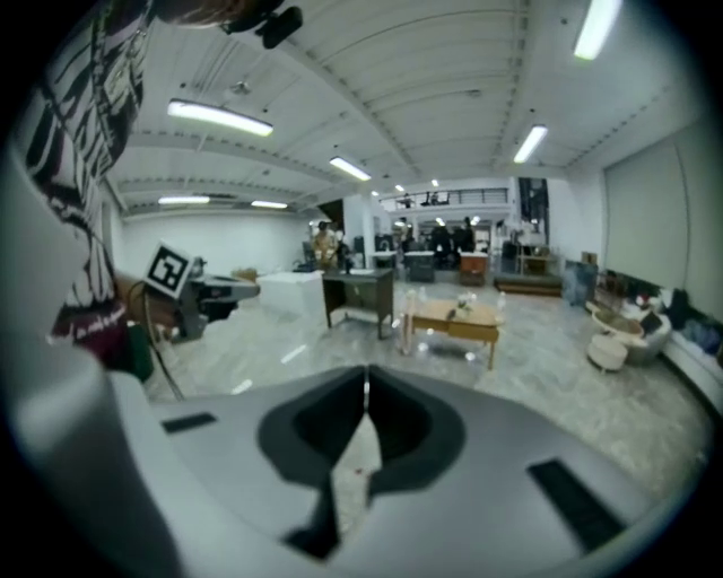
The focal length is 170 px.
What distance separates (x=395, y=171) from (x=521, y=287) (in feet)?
13.033

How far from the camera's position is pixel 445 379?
3.967 ft

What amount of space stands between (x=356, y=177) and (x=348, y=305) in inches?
135.90

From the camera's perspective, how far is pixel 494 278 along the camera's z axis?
3521mm

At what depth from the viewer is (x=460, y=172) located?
333.2 centimetres

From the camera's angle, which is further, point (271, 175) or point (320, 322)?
point (271, 175)

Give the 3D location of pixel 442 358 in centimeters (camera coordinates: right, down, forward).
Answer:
(72.2, 70.8, 147.2)

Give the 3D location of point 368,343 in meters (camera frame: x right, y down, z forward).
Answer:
(0.023, 0.664, 1.840)

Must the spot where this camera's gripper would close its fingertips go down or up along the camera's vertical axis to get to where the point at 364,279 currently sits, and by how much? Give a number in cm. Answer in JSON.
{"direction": "up", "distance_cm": 10.8}

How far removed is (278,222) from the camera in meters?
5.832

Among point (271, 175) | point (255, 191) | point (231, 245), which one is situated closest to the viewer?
point (271, 175)

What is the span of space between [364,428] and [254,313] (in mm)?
2913

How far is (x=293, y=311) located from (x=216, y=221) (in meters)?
4.330

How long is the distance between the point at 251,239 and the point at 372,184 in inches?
172.68

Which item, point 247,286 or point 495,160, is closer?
point 247,286

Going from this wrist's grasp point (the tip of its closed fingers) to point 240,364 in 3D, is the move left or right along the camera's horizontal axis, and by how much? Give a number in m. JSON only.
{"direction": "left", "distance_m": 1.332}

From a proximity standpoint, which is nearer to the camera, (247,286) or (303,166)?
(247,286)

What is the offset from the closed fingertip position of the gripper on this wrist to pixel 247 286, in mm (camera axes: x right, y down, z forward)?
(-205, -50, 160)

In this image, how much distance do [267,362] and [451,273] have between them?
430.9cm

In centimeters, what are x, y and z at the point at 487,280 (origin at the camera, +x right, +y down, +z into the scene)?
(315.1, -10.6, 389.3)

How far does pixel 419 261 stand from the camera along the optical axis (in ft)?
14.271

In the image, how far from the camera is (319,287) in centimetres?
290.8

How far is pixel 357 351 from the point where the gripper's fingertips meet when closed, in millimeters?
1720

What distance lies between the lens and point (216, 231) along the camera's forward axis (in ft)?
13.445

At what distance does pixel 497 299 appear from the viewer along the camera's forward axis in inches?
107.50

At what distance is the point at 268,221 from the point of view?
17.997ft

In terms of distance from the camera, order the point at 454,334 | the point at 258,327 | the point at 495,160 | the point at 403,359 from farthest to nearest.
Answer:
the point at 495,160 > the point at 258,327 > the point at 403,359 > the point at 454,334
